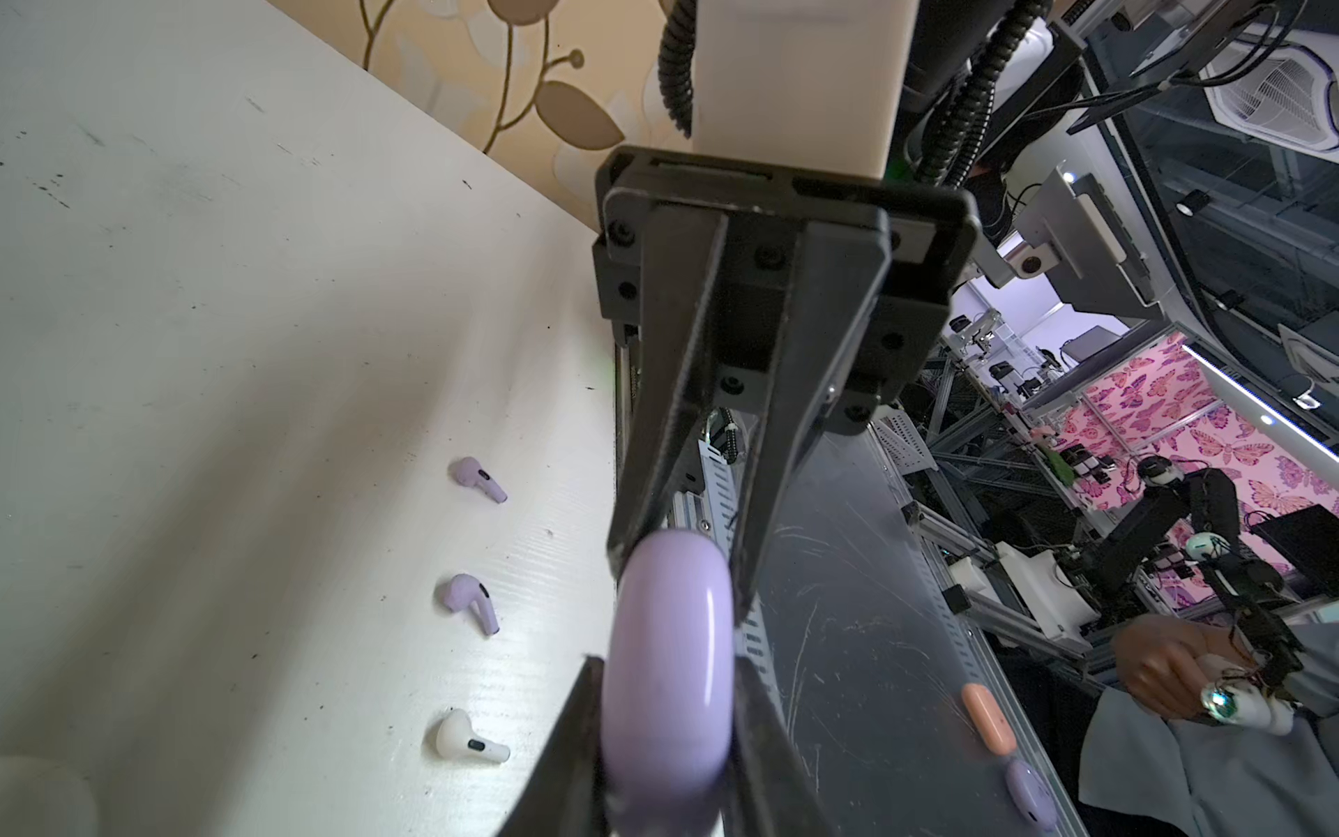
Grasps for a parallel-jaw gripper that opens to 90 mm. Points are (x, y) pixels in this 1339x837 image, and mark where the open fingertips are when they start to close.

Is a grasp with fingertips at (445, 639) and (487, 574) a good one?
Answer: Yes

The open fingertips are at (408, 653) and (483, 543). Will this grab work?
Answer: Yes

